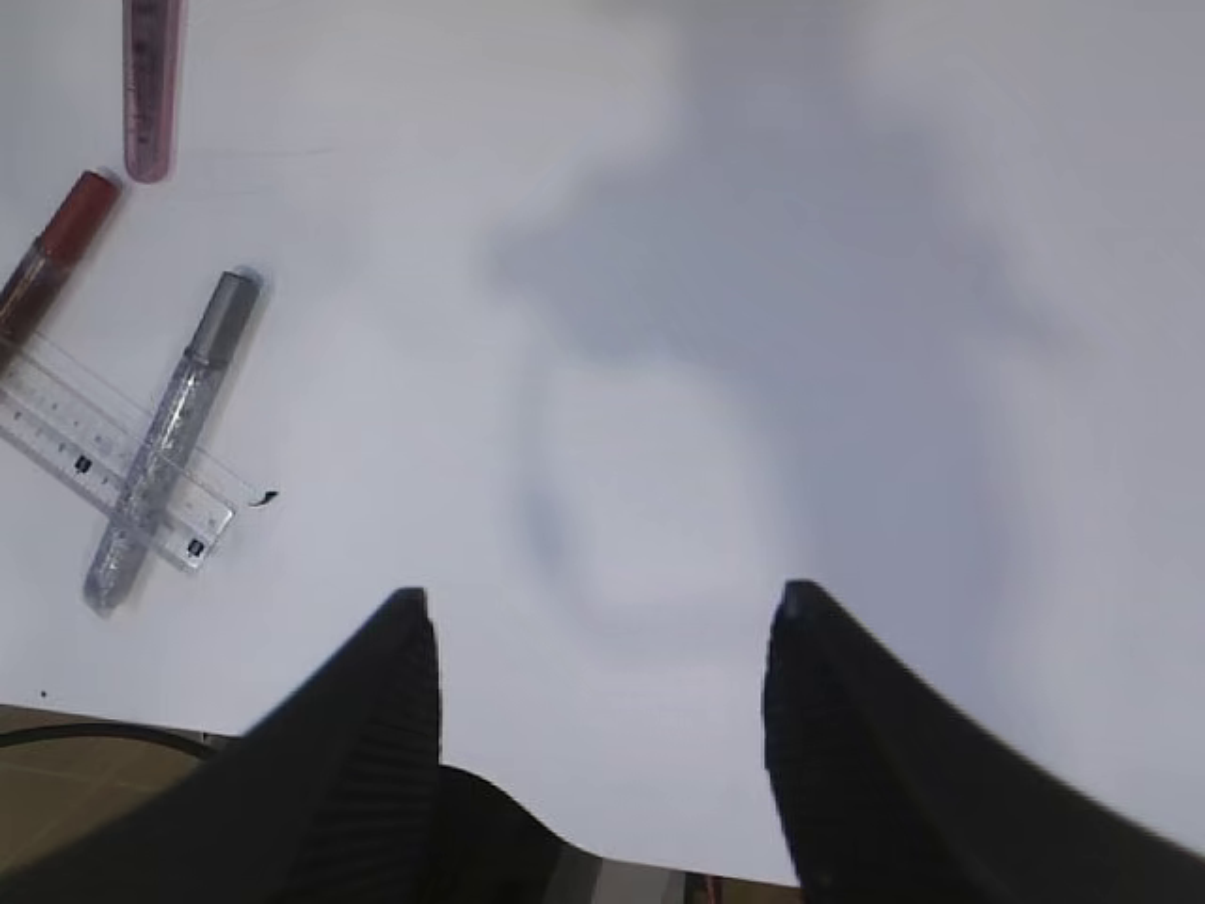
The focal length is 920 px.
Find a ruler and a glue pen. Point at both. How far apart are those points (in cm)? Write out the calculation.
Ruler: at (81, 441), depth ≈ 32.8 cm
Glue pen: at (181, 413), depth ≈ 32.1 cm
Offset in the image plane ≈ 3.9 cm
Depth offset = 32.8 − 32.1 = 0.7 cm
Distance = √(offset in the image plane² + depth offset²) = √(3.9² + 0.7²) = 4.0 cm
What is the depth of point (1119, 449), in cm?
29.7
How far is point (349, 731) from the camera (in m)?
0.083
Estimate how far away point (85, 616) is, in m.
0.339
